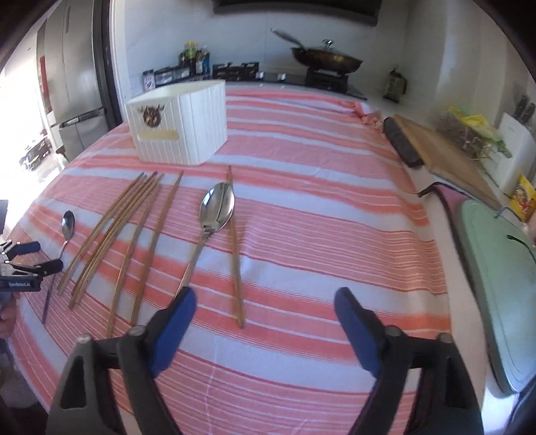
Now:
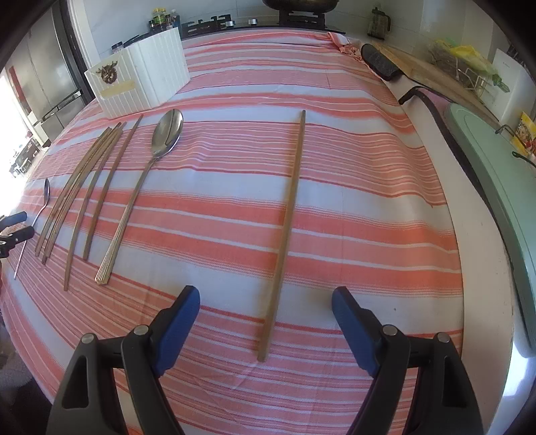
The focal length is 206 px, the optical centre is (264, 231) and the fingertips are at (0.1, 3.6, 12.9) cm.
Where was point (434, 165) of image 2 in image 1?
[440, 258]
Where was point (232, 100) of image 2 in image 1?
[275, 180]
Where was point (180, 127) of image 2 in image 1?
[232, 207]
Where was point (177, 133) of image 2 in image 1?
[230, 212]
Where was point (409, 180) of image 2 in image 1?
[421, 277]
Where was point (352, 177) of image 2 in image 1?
[378, 276]
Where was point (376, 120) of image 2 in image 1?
[398, 216]
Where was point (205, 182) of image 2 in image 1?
[260, 273]
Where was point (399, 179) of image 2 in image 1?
[413, 276]
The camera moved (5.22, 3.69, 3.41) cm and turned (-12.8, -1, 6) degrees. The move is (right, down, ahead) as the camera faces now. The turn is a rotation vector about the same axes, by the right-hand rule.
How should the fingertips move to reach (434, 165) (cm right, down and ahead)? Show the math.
In image 1: (440, 258)
Lens distortion: too large to triangulate
Depth ≈ 14.8 cm
Right of the camera ≈ 17.3 cm
Down from the camera ≈ -6.7 cm
From the fingertips = (right, down, depth) - fingertips = (17.3, -6.7, 14.8) - (0.1, 3.6, 12.9) = (17.2, -10.3, 1.9) cm
If I closed now, would that point be between the fingertips? no
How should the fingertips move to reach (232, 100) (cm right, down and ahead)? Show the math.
In image 1: (275, 180)
Lens distortion: too large to triangulate
Depth ≈ 23.2 cm
Right of the camera ≈ -4.2 cm
Down from the camera ≈ -17.4 cm
From the fingertips = (right, down, depth) - fingertips = (-4.2, -17.4, 23.2) - (0.1, 3.6, 12.9) = (-4.3, -21.0, 10.3) cm
If I closed now, would that point be between the fingertips? no
